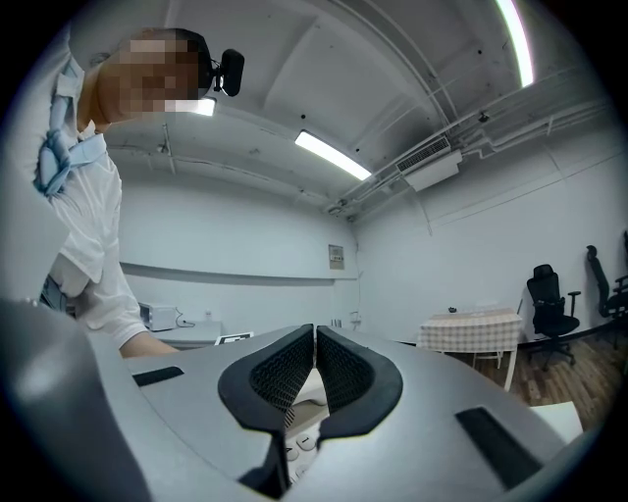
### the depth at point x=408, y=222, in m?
2.51 meters

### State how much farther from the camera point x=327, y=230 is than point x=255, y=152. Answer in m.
1.24 meters

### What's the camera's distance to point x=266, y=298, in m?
2.24 meters

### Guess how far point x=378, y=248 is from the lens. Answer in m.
3.02 meters

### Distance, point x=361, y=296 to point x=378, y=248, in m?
1.14 meters

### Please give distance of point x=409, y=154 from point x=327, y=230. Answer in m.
2.07 meters

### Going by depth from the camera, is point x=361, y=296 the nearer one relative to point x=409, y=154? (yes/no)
no

